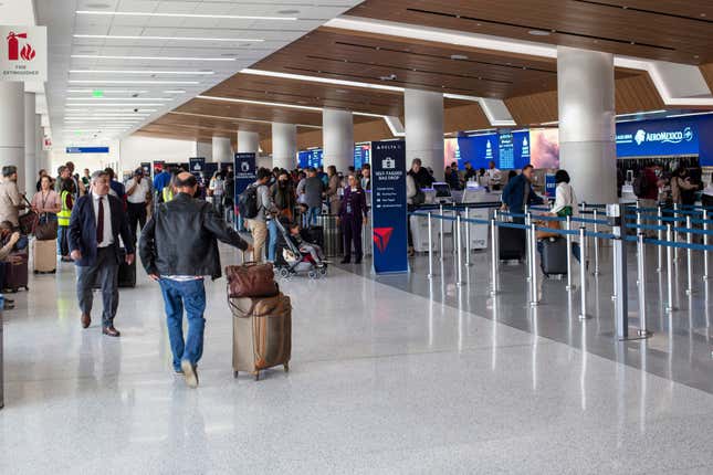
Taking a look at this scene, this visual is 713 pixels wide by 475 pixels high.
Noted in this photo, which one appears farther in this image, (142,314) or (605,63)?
(605,63)

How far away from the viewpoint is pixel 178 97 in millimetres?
32094

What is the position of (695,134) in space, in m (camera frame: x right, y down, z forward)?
(10.36, -3.16, 28.06)

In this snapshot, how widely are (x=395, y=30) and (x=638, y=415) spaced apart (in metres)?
14.6

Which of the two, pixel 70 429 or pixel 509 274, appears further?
pixel 509 274

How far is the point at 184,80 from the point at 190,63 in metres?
4.05

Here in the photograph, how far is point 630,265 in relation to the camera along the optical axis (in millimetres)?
14891

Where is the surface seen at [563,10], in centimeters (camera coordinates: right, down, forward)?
(345, -379, 1533)

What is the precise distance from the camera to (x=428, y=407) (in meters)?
6.30

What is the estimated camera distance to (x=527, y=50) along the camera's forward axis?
2158 centimetres

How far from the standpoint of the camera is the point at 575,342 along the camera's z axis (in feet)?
28.0

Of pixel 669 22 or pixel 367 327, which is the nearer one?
pixel 367 327

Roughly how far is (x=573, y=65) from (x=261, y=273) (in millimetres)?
13835

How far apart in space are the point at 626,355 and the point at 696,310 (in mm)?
2789

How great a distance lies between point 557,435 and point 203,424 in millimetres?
2253

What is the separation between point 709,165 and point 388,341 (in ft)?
71.0

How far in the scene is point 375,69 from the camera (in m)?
24.1

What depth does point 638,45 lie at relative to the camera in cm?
1892

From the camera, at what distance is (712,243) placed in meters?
17.7

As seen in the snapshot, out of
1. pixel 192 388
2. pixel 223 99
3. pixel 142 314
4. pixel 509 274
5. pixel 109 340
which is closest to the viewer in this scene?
pixel 192 388

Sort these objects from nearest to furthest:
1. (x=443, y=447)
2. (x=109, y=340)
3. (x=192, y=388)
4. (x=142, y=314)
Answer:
(x=443, y=447) → (x=192, y=388) → (x=109, y=340) → (x=142, y=314)

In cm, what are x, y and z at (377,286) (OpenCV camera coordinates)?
(30, 71, 1334)

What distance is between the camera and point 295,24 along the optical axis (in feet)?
55.3
